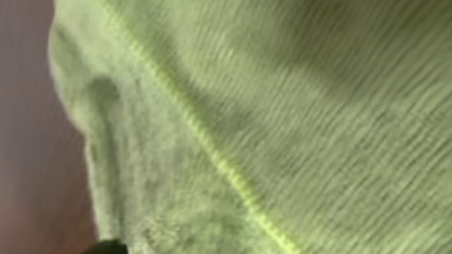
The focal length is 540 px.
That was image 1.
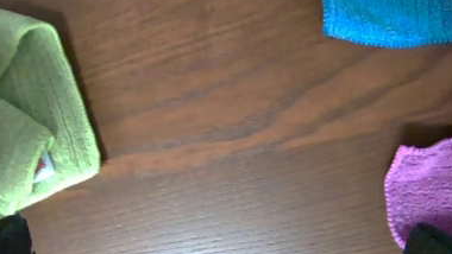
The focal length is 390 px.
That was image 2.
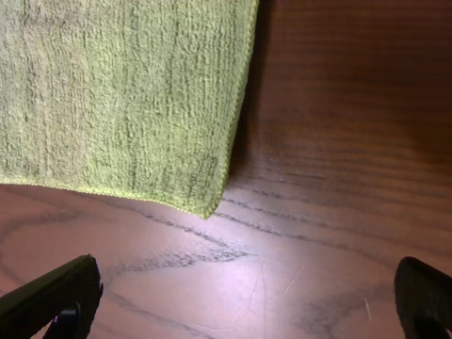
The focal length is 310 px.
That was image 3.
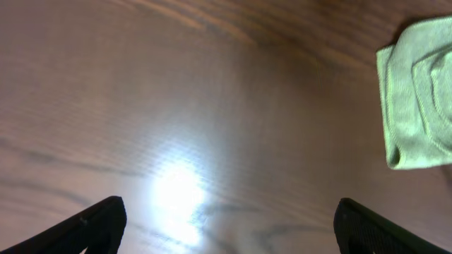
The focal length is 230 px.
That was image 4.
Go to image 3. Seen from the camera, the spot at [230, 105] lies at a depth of 154 mm.
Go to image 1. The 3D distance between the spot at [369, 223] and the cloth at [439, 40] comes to 49 mm.
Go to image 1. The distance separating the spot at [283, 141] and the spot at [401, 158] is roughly 40 mm.
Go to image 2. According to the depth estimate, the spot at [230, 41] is 256 mm from the camera.
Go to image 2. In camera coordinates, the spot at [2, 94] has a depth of 288 mm.
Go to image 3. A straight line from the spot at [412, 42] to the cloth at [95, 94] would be 163 mm long.
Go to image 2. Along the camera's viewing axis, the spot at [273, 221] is 251 mm out.
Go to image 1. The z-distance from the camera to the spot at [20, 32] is 319 mm.
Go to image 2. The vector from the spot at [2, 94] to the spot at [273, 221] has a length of 222 mm.
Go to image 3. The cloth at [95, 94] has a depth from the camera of 178 mm.
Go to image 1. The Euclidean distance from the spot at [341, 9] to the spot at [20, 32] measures 241 mm.
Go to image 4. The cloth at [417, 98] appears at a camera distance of 244 mm.
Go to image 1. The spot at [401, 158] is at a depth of 118 mm.
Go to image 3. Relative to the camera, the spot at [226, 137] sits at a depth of 154 mm.
